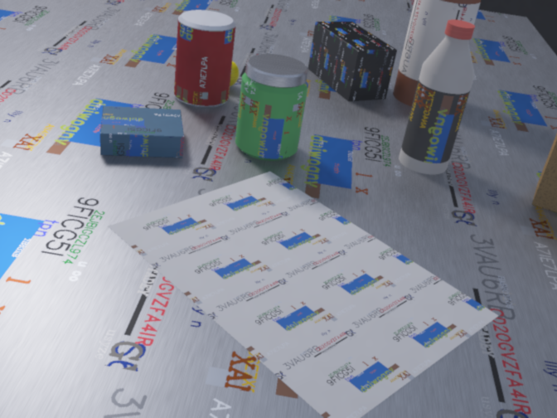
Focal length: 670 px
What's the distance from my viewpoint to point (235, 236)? approximately 64.4 centimetres
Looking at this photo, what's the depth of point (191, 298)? approximately 55.9 centimetres
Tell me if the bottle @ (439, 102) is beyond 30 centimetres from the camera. yep
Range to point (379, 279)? approximately 61.7 centimetres
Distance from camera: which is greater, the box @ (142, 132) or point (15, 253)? the box @ (142, 132)
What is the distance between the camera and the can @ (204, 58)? approximately 84.7 centimetres
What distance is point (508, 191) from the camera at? approximately 79.9 centimetres
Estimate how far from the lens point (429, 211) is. approximately 73.4 centimetres
